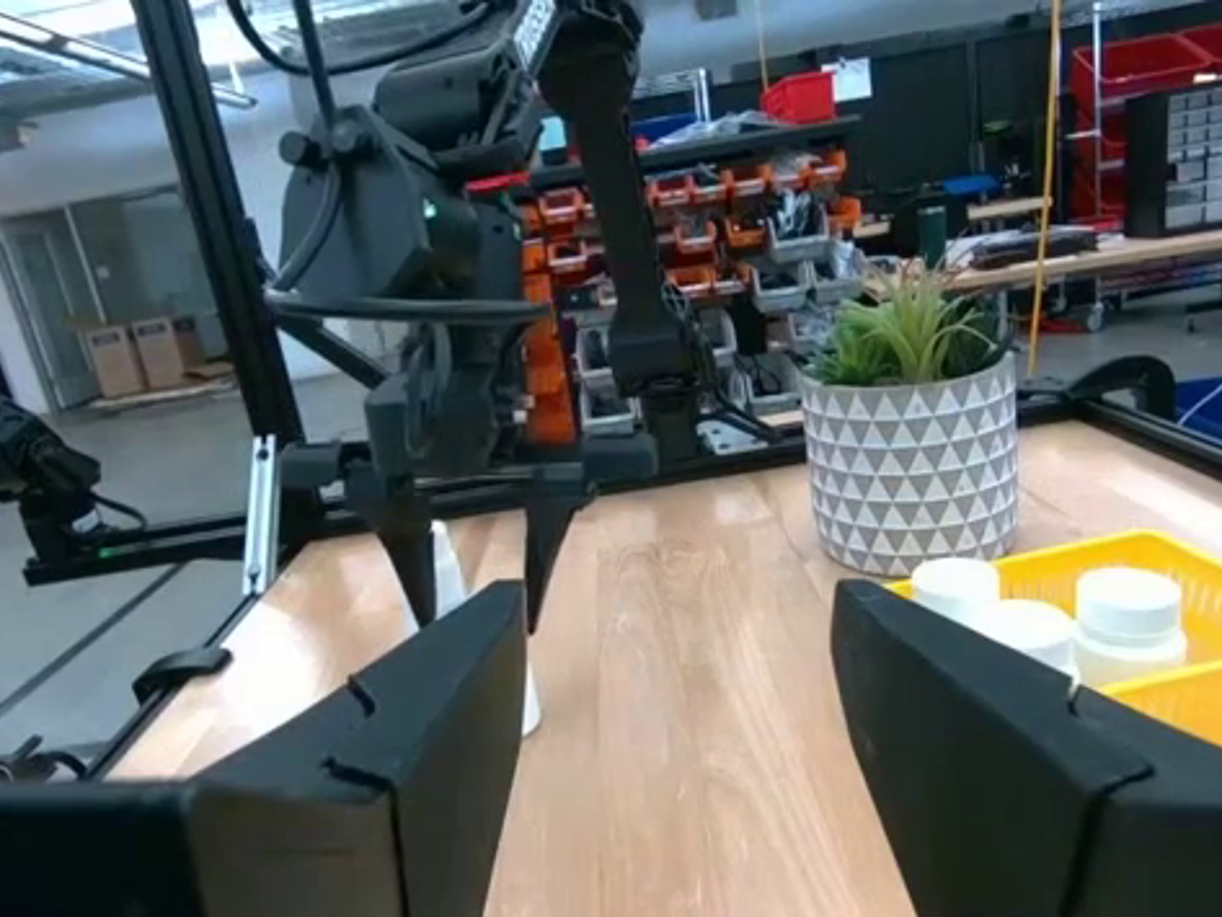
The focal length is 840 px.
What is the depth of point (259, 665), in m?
0.563
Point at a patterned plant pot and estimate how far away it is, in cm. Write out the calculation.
Position in the image: (910, 443)
Opposite edges: (811, 481), (1017, 457)
Apparent span = sqrt((1017 - 811)**2 + (481 - 457)**2) = 207 px
Real span ~ 12.6 cm
Depth = focal length * real span / apparent span = 840 * 12.6 / 207 = 51.1 cm
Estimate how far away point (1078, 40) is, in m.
4.241
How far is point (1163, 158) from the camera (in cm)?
232.8
